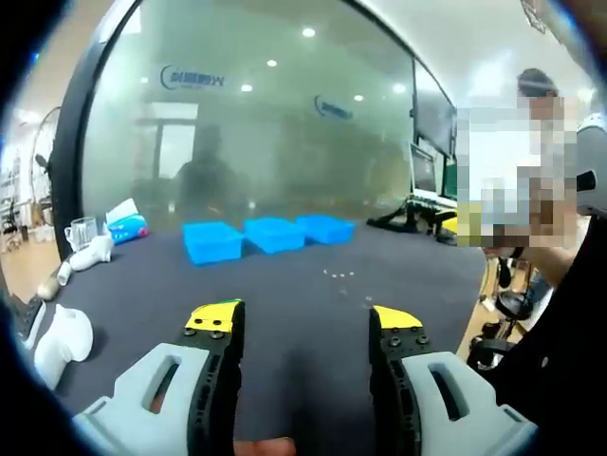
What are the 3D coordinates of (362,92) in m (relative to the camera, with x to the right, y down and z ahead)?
(0.291, -0.702, 0.917)

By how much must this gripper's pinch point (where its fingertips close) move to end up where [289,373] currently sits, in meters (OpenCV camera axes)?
(-0.016, 0.094, 0.025)

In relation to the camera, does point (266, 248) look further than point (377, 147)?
No

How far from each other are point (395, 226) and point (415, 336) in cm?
77.2

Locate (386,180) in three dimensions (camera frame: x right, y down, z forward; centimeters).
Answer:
(47.7, -24.8, 117.4)

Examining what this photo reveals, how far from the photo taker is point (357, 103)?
0.91m

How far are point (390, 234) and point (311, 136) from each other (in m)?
0.52

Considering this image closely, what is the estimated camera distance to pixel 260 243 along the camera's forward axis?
0.49 meters

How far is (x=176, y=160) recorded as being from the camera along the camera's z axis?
526 millimetres

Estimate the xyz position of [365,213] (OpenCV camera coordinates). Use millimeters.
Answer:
(315, -43, 1108)

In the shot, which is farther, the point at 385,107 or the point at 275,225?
the point at 385,107

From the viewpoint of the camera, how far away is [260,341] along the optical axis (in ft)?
0.62

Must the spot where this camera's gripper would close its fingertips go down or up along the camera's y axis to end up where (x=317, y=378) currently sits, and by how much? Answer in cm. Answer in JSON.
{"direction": "down", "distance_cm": 9.7}

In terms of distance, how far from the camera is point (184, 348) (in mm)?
51

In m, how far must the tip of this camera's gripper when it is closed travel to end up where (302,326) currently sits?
0.13

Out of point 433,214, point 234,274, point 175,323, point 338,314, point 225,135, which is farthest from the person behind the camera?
point 433,214

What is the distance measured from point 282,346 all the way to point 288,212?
660mm

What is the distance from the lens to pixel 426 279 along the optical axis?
35.4cm

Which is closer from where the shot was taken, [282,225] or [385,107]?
[282,225]

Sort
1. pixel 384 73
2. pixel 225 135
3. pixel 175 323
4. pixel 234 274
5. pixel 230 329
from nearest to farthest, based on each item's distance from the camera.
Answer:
pixel 230 329 < pixel 175 323 < pixel 234 274 < pixel 225 135 < pixel 384 73

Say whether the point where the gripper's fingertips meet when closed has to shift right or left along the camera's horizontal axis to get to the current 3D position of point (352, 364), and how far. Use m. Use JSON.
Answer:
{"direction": "right", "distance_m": 0.046}

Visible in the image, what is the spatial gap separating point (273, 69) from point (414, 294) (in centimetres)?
86.5

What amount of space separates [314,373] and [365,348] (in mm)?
68

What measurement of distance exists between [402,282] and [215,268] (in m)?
0.36

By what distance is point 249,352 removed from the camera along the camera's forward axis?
0.17 m

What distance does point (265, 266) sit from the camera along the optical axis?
39.4cm

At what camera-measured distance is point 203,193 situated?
0.61 m
